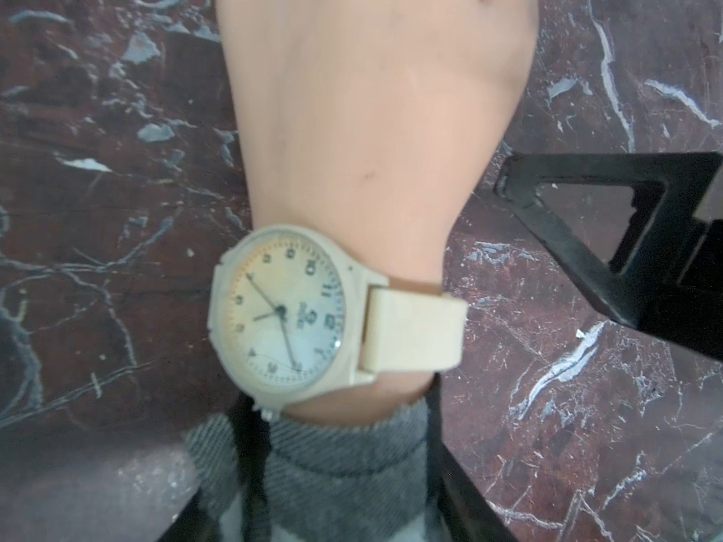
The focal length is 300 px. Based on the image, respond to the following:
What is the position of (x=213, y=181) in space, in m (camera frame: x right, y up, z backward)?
(-0.065, 0.037, -0.127)

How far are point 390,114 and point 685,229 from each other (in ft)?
0.450

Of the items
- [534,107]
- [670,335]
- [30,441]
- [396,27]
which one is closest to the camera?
[396,27]

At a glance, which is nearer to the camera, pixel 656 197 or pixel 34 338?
pixel 34 338

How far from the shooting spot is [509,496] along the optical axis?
0.203 metres

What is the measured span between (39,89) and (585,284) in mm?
223

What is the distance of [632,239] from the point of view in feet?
0.437

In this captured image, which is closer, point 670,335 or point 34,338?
point 34,338

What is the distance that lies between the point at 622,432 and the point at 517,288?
15.4 cm

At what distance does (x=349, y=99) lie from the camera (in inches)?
2.47

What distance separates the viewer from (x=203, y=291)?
0.125 metres

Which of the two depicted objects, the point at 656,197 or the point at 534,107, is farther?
the point at 534,107

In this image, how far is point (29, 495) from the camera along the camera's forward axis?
0.099 meters

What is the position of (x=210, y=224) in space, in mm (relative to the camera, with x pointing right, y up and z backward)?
(-66, 19, -127)

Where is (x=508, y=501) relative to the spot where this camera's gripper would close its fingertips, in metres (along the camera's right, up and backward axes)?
(0.101, -0.087, -0.108)

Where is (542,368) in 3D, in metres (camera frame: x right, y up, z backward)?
(0.121, -0.062, -0.218)

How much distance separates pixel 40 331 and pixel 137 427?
0.049m

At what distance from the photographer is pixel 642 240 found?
131 millimetres

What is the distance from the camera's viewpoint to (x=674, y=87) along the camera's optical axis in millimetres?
296

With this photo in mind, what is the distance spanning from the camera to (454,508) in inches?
2.68

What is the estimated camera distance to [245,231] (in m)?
0.133

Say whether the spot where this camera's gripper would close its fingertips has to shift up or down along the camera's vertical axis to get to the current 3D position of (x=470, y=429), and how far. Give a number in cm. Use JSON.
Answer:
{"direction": "down", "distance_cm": 3.9}

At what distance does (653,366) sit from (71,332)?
0.395 metres

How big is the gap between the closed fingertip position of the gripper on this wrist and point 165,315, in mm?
83

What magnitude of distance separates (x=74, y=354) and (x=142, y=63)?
4.39 inches

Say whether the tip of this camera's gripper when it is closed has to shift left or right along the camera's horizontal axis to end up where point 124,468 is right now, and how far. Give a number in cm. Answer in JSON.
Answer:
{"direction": "left", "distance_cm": 8.5}

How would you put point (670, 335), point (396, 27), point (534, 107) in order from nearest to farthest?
point (396, 27), point (670, 335), point (534, 107)
